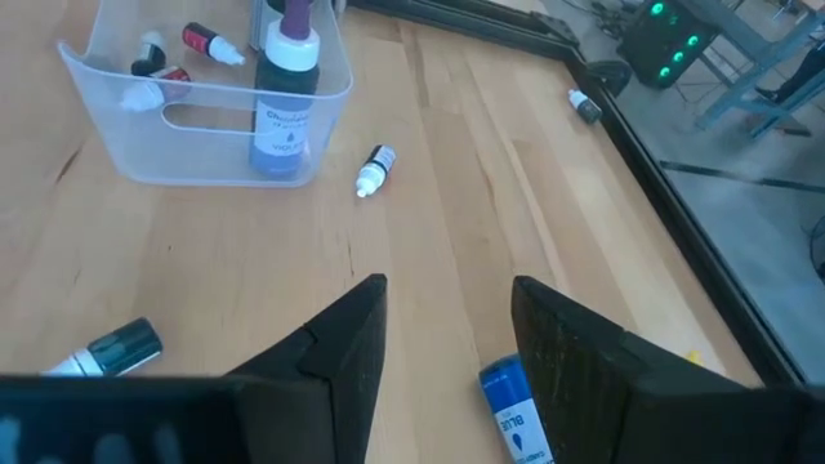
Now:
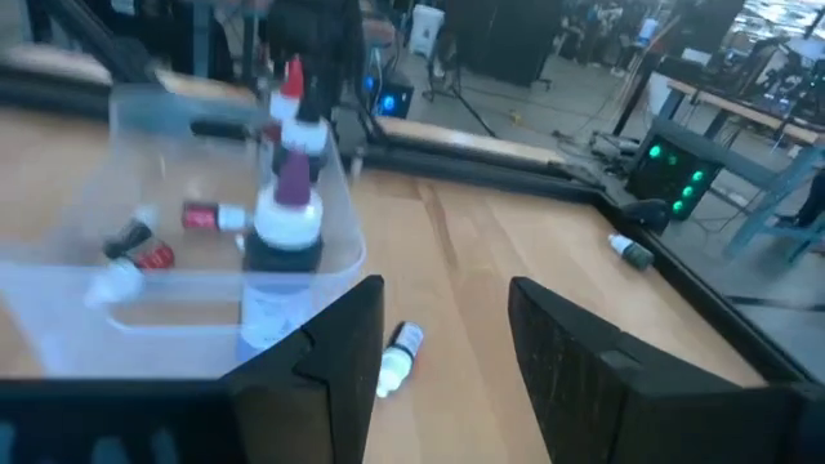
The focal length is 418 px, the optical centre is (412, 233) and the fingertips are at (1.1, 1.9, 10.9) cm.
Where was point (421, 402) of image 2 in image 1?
[391, 205]
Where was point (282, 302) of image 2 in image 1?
[288, 117]
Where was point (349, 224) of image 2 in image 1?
[340, 57]
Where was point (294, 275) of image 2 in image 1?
[296, 95]
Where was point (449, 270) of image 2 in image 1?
[421, 106]
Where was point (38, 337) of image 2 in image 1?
[104, 129]
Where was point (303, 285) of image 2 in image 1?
[304, 104]
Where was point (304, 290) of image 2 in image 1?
[305, 109]
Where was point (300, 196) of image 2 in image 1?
[303, 30]
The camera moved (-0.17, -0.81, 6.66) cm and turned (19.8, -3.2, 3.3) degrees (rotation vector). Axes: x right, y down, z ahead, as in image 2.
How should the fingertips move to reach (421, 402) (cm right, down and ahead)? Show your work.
In image 1: (391, 205)
Lens distortion: small
Corrected for the turn = (391, 205) rotated by (-19.8, 3.2, -3.3) degrees = (417, 353)
Shift in y = 353 − 402 = -49 px
Pixels from centre = 353 − 233 = 120 px
Depth = (focal length × move down − pixels from centre × move ahead) / shift = (418 × (-0.81) − 120 × 6.66) / (-49) = (-338.58 − 799.2) / (-49) = -1137.78 / (-49) = 23.2 cm
Right of the camera = (x − centre x) × depth / focal length = (421 − 412) × 23.2 / 418 = 0.5 cm
Down from the camera = (y − centre y) × depth / focal length = (402 − 233) × 23.2 / 418 = 9.4 cm
From the fingertips = (right, down, depth) − fingertips = (0.5, 9.4, 23.2) − (1.1, 1.9, 10.9) = (-0.6, 7.5, 12.3) cm
Would closing now pinch that exact spot? no
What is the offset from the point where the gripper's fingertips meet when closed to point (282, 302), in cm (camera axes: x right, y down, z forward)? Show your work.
In image 1: (288, 117)
Lens distortion: small
Corrected for the turn = (288, 117) rotated by (-19.8, 3.2, -3.3) degrees = (315, 271)
Shift in x = 315 − 282 = 33 px
Pixels from centre = 315 − 412 = -97 px
Depth = (focal length × move right − pixels from centre × move ahead) / shift = (418 × (-0.17) − (-97) × 6.66) / 33 = (-71.06 − (-646.02)) / 33 = 574.96 / 33 = 17.4 cm
Right of the camera = (x − centre x) × depth / focal length = (282 − 412) × 17.4 / 418 = -5.4 cm
Down from the camera = (y − centre y) × depth / focal length = (302 − 233) × 17.4 / 418 = 2.9 cm
From the fingertips = (right, down, depth) − fingertips = (-5.4, 2.9, 17.4) − (1.1, 1.9, 10.9) = (-6.5, 1.0, 6.5) cm
Would closing now pinch that exact spot? no
